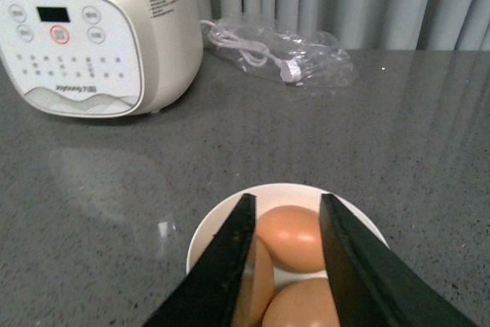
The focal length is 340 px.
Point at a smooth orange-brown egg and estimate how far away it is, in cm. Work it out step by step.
Pixel: (289, 228)
Opposite edges: (285, 205), (293, 271)
Span in pixels = sqrt((293 - 285)^2 + (271 - 205)^2) = 66 px
Physical span ≈ 4.1 cm
Distance from the camera = focal length * physical span / span in pixels = 340 * 4.1 / 66 = 21.1 cm
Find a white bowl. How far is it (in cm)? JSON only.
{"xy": [272, 195], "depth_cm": 23.7}
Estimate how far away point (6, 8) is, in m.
0.32
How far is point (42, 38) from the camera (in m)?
0.33
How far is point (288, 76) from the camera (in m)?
0.48
